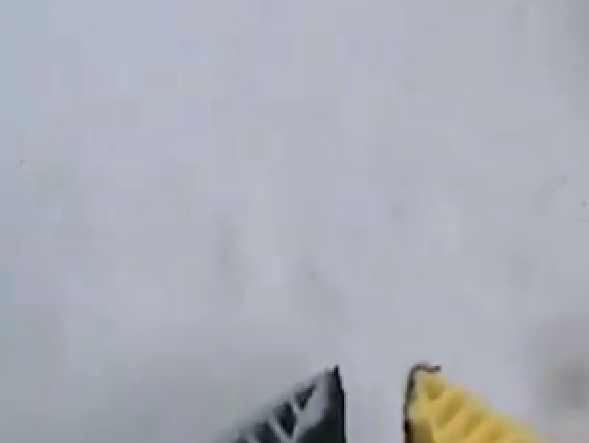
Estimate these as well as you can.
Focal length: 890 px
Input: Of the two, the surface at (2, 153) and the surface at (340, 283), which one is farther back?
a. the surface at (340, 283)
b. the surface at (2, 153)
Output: b
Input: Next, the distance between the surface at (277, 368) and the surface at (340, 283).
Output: 0.9 inches
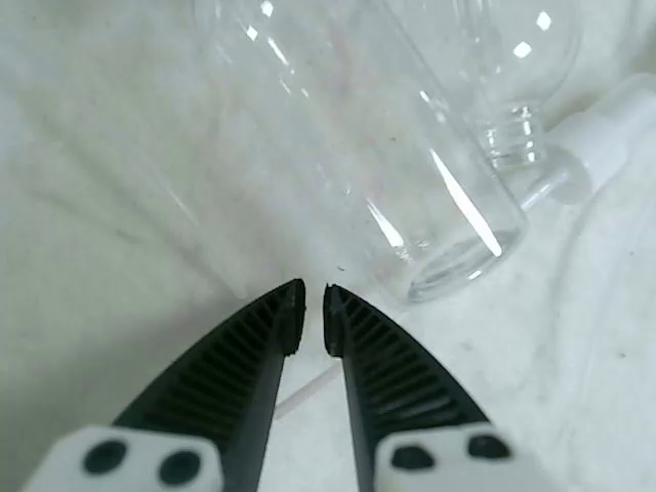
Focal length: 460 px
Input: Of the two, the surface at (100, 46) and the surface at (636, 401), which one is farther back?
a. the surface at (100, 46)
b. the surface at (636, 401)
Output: b
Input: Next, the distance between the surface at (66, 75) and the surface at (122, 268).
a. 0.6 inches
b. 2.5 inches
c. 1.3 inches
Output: b
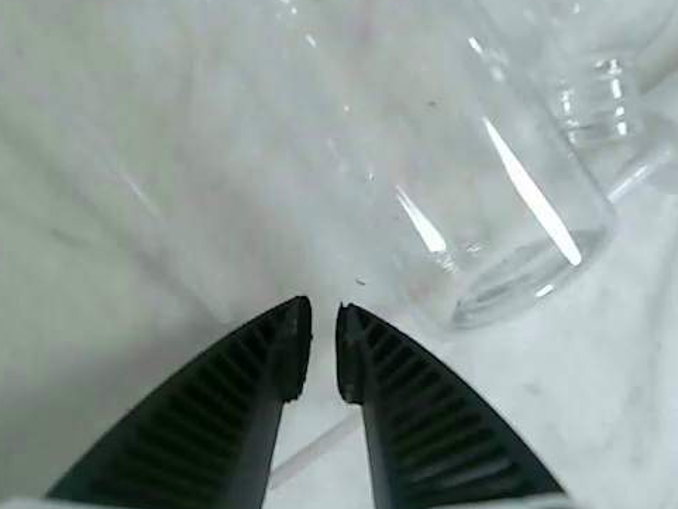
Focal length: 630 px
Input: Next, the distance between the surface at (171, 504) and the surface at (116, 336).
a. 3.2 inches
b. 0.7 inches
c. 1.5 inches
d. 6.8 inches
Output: a
